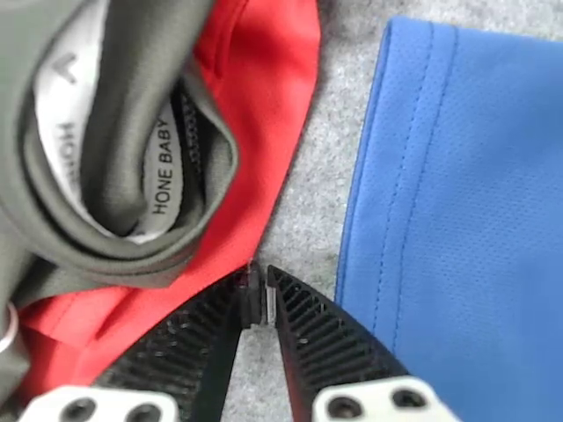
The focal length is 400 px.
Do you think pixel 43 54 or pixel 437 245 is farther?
pixel 437 245

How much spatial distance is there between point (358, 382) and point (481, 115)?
8.4 cm

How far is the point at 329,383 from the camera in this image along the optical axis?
0.079 m

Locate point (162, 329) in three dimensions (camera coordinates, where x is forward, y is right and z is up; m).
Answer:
(0.093, -0.026, -0.028)

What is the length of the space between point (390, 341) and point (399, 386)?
4.8 centimetres

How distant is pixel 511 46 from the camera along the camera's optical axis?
0.115m

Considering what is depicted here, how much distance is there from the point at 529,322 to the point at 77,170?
0.127m

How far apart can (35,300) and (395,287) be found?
103 millimetres

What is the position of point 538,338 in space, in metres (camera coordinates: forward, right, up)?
(0.118, 0.079, -0.039)

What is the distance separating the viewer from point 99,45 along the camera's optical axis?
73mm

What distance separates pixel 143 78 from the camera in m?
0.081

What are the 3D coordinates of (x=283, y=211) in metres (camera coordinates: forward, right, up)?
(0.122, 0.004, -0.001)

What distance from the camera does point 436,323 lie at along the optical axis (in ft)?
0.393

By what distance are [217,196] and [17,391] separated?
0.097 meters

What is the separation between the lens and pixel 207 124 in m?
0.098

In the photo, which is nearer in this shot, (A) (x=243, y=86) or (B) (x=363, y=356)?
(B) (x=363, y=356)

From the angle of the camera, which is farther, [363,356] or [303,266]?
[303,266]

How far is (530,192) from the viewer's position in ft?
0.384

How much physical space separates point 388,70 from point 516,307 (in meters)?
0.079

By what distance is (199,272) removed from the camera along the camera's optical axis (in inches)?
4.73

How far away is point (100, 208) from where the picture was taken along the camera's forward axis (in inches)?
3.26
